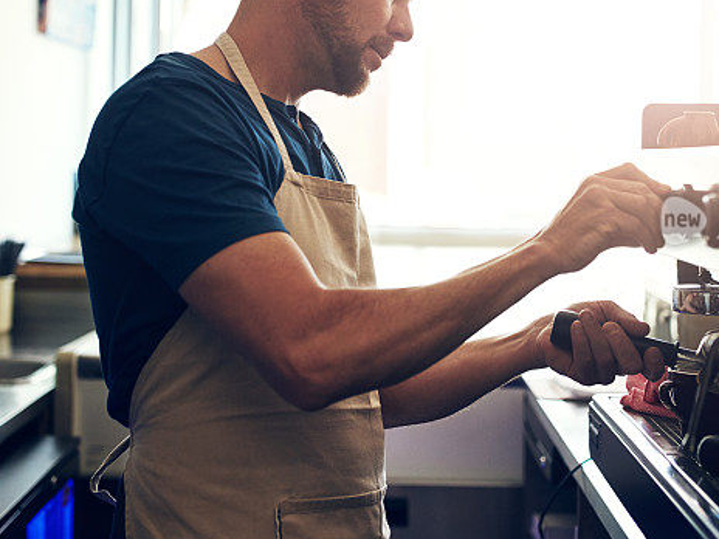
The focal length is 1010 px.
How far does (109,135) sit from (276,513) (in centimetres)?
47

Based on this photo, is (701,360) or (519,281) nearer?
(519,281)

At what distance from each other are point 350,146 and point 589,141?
102cm

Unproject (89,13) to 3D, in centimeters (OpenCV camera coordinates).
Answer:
(-99, -94, 368)

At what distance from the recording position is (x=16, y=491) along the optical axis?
191 cm

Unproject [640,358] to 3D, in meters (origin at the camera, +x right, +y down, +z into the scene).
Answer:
(0.37, 0.12, 1.34)

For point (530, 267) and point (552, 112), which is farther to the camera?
point (552, 112)

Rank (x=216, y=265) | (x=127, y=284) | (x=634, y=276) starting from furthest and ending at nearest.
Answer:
(x=634, y=276)
(x=127, y=284)
(x=216, y=265)

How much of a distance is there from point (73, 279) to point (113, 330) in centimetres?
193

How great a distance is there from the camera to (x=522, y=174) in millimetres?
4297

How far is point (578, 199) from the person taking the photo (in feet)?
3.55

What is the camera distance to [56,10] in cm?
330

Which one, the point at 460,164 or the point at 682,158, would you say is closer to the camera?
the point at 682,158

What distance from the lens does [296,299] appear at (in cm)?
96

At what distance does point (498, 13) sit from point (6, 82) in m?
2.10

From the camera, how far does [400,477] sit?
8.78 ft

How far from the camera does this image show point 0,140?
3022 millimetres

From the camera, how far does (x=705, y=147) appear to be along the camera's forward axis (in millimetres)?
1294

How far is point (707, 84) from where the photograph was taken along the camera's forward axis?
4232mm

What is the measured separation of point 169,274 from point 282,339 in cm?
13

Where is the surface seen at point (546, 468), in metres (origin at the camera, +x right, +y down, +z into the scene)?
(0.40, 0.42, 2.15)

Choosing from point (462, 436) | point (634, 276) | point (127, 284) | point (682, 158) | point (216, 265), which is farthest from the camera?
point (634, 276)

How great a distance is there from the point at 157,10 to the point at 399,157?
1.19 meters
